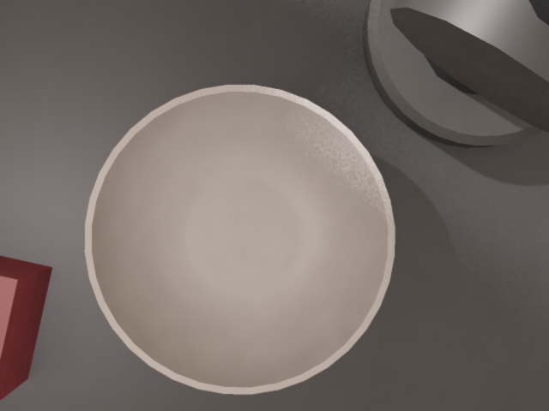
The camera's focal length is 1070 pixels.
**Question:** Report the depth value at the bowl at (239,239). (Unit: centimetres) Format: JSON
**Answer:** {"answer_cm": 49.7}

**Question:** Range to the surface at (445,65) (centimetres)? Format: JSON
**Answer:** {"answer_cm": 36.3}

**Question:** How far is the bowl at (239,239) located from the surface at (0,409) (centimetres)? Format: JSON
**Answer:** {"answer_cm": 13.9}

